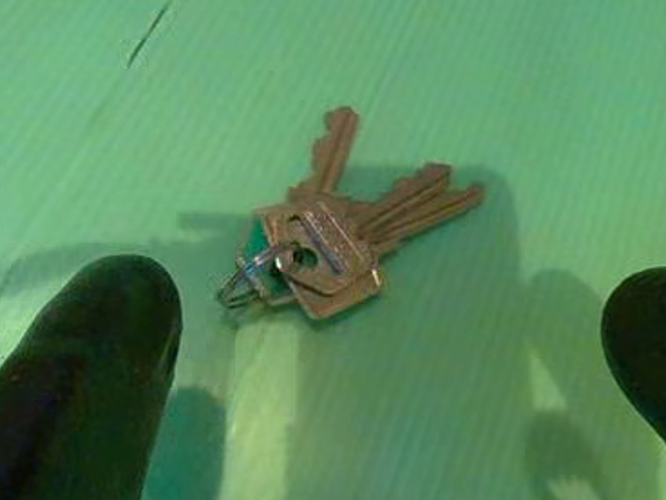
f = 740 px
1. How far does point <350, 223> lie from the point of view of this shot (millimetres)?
I'd say 146 mm.
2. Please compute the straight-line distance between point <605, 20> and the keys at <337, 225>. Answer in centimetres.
Somewhere around 9.3 cm.
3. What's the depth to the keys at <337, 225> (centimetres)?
Around 14.5 cm.
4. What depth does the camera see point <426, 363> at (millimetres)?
I'd estimate 143 mm.
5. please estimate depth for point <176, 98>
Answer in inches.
Roughly 6.2 in from the viewpoint.
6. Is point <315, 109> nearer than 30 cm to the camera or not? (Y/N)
Y
